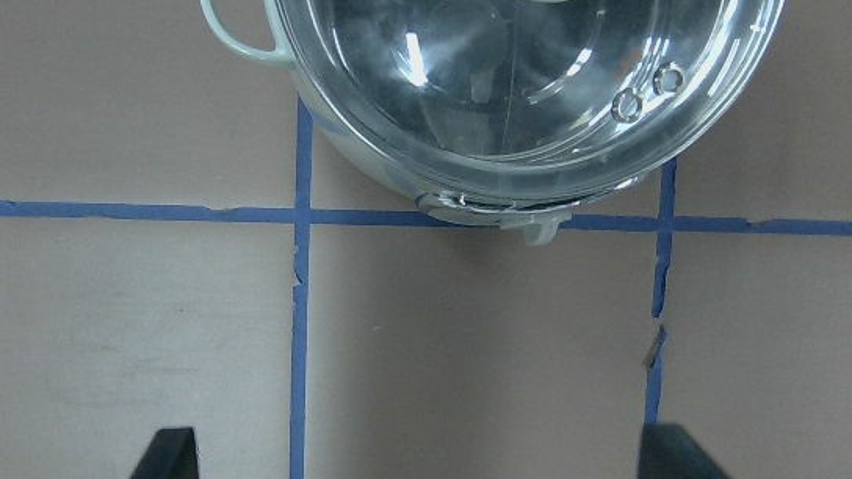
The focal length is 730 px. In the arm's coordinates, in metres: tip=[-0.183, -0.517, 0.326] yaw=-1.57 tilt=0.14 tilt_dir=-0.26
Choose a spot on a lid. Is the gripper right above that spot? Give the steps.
Lid: at (505, 96)
Spot straight below the gripper: (375, 294)
Gap right in the picture ≈ 0.068 m
Gap up in the picture ≈ 0.115 m
Picture right, in the arm's axes = (cos(yaw), sin(yaw)) = (cos(-1.57), sin(-1.57)) = (0.001, -1.000)
Picture up, in the arm's axes = (-sin(yaw), cos(yaw)) = (1.000, 0.001)
Move = gap right * picture right + gap up * picture up = 0.068 * (0.001, -1.000) + 0.115 * (1.000, 0.001) = (0.115, -0.068) m
Goal = tip + move = (-0.183, -0.517) + (0.115, -0.068) = (-0.068, -0.585) m
Distance to move = sqrt(0.115^2 + (-0.068)^2) = 0.134 m
Lined up (within 0.02 m)? 0.134 >= 0.02, so no
